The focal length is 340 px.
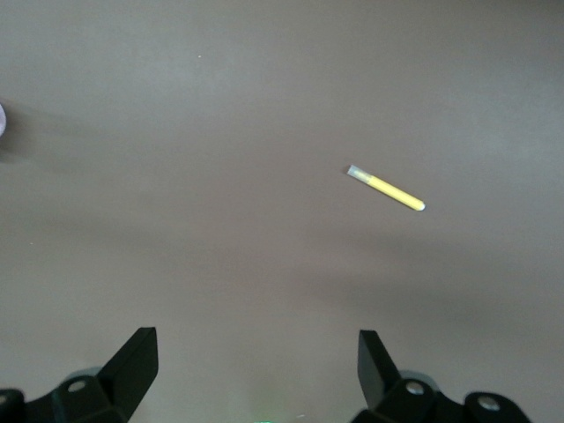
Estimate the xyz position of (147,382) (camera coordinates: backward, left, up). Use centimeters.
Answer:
(-13.8, 5.6, -6.9)

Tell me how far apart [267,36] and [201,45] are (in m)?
0.099

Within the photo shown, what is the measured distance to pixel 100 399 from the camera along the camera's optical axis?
101mm

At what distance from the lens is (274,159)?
53.5 cm

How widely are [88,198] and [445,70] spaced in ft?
1.954

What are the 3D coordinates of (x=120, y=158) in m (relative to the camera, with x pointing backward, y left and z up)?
(-0.547, 0.264, 0.088)

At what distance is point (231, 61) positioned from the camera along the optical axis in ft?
1.665

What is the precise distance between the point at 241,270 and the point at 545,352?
1.762 feet

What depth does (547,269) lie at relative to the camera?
0.549 m

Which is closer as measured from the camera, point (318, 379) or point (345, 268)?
point (345, 268)

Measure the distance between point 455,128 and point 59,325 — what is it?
75.6 centimetres

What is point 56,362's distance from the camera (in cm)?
63.6

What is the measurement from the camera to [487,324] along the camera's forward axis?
574 mm

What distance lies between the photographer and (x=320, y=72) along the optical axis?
0.505 m

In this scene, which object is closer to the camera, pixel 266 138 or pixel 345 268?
pixel 266 138

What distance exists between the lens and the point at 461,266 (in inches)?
21.86

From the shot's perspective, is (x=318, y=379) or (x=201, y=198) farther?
(x=318, y=379)

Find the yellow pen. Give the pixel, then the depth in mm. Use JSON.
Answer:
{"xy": [387, 187], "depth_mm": 529}
